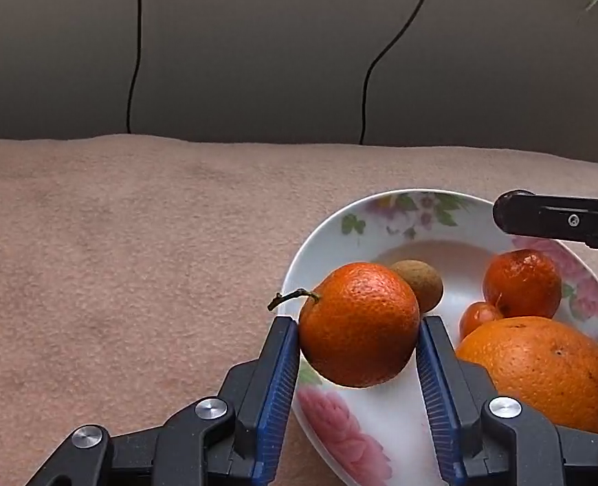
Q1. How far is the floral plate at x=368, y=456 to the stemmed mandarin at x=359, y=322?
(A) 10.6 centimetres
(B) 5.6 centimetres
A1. B

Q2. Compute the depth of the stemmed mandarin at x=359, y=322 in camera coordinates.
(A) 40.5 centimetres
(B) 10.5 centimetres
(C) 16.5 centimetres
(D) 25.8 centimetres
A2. B

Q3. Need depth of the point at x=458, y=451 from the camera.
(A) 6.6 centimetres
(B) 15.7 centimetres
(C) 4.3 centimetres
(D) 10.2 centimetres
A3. A

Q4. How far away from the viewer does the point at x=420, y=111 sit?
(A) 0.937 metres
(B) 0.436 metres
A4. B

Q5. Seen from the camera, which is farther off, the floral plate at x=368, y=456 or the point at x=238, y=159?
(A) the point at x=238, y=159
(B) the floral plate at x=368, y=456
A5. A

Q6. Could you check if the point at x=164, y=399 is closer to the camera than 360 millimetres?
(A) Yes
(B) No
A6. A

